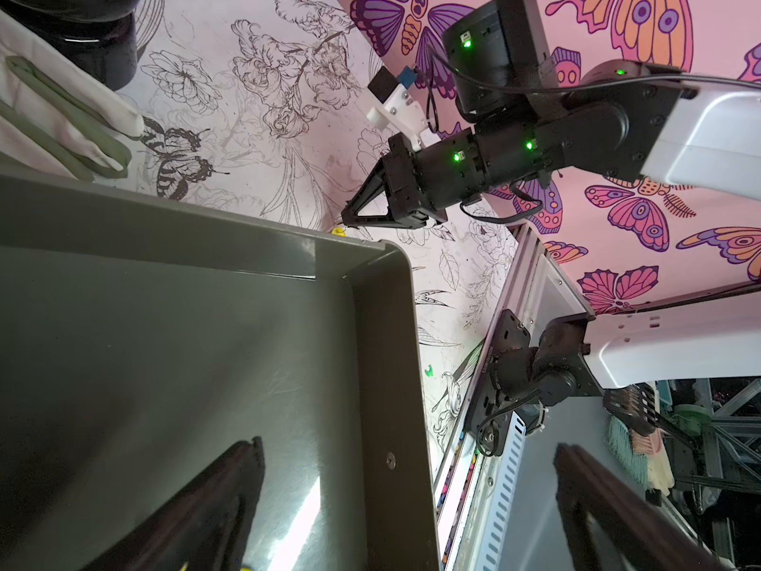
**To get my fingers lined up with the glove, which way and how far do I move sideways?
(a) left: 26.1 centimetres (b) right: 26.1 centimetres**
(a)

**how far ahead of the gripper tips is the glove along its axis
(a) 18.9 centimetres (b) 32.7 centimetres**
(a)

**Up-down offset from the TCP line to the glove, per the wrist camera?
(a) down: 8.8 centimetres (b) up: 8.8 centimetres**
(b)

